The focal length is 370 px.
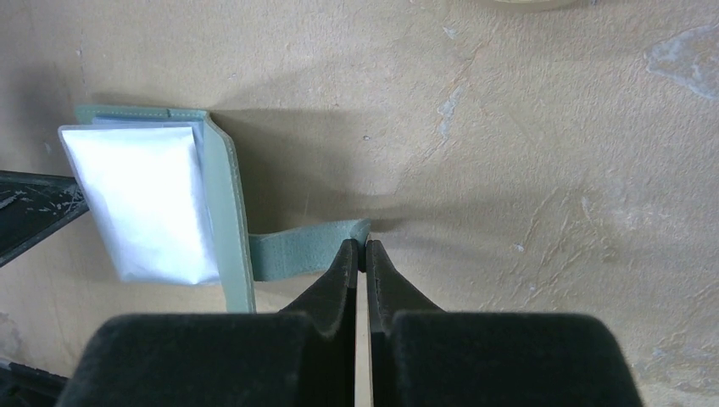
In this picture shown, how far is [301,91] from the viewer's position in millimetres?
163

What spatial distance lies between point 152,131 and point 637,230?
0.725 ft

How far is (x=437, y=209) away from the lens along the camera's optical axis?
0.161 metres

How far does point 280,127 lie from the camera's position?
0.568ft

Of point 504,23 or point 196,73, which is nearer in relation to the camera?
point 504,23

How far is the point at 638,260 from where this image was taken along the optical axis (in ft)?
0.458

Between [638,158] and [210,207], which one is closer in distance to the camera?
[638,158]

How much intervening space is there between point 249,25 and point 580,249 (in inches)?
6.62

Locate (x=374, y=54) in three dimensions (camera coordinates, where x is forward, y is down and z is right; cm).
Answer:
(14.7, -6.2, 0.3)

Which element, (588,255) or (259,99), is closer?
(588,255)

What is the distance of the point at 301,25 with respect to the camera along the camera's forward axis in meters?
0.152

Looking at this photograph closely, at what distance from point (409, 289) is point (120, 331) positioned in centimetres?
6.9

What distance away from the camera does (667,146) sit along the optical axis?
124 millimetres

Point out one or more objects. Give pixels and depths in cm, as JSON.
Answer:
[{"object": "card", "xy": [144, 203], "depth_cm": 19.2}]

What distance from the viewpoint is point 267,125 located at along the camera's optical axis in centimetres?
17.5

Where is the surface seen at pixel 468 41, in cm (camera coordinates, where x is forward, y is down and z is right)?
(13.3, -6.1, 3.7)

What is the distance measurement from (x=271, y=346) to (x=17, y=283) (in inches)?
16.57

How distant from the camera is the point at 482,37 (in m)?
0.131
